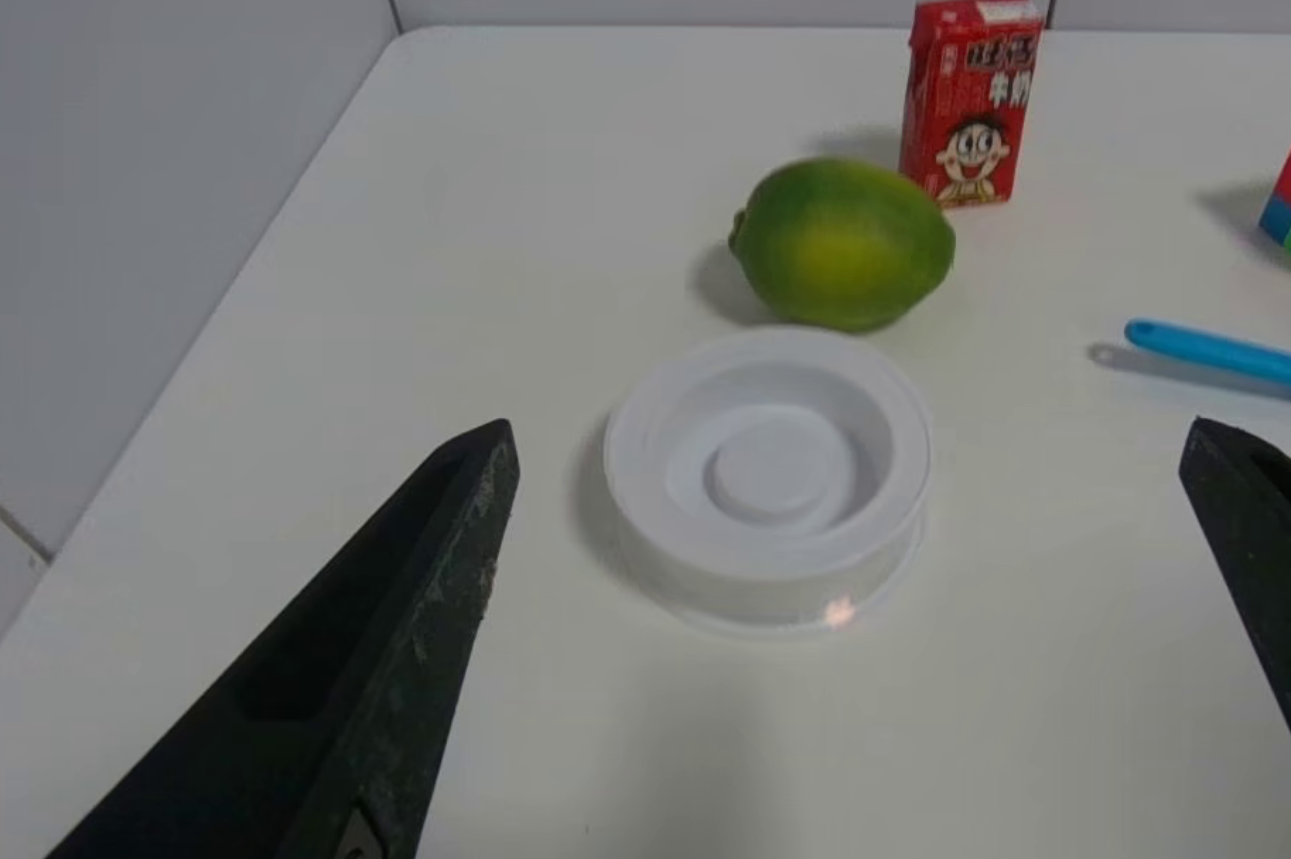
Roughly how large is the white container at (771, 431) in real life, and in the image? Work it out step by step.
Physical size ≈ 9.8 cm
Opposite edges: (608, 482), (926, 482)
Apparent size = 926 − 608 = 318 px
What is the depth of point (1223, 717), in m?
0.264
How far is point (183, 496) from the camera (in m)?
0.323
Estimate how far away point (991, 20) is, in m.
0.371
